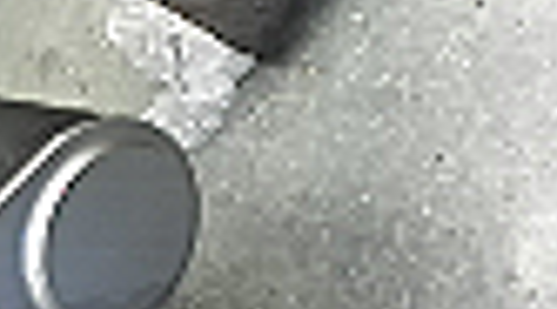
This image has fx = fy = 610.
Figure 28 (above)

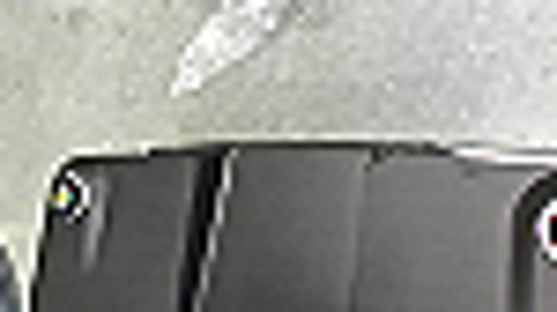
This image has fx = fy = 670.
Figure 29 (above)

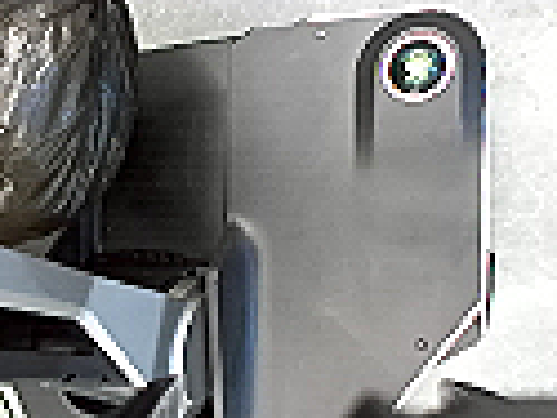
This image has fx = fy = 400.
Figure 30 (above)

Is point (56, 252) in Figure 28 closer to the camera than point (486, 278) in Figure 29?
yes
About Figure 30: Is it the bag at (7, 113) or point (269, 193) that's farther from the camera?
point (269, 193)
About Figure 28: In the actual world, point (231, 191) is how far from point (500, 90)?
319 millimeters
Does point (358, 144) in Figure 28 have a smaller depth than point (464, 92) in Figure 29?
yes
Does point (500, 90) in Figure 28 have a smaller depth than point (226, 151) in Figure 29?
yes
